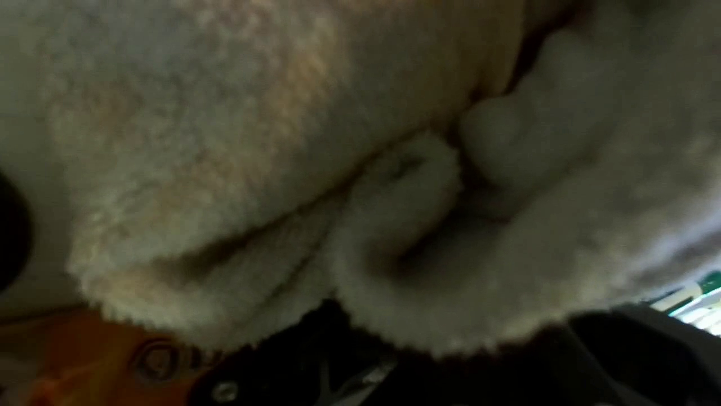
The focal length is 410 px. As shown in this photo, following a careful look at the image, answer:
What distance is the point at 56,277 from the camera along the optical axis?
4.53 inches

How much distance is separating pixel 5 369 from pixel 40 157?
70 mm

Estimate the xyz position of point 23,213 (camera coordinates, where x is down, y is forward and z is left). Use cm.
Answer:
(0.2, 9.3, 7.6)

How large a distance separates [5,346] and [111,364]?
0.028 meters

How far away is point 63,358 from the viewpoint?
12.3 cm

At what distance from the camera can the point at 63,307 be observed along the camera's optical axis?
0.418 feet

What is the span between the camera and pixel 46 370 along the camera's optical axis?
0.119 metres

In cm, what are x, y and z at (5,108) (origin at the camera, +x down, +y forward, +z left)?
(-1.7, 7.5, 6.4)

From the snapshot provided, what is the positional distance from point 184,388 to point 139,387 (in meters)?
0.013

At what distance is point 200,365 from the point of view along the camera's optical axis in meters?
0.137

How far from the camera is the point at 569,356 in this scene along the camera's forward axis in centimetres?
8.6

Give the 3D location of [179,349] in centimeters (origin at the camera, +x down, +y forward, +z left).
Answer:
(4.8, 13.7, 6.1)

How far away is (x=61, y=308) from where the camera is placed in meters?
0.127

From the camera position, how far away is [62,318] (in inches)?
5.10

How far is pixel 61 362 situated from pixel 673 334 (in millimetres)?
165

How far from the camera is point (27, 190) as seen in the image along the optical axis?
89 mm
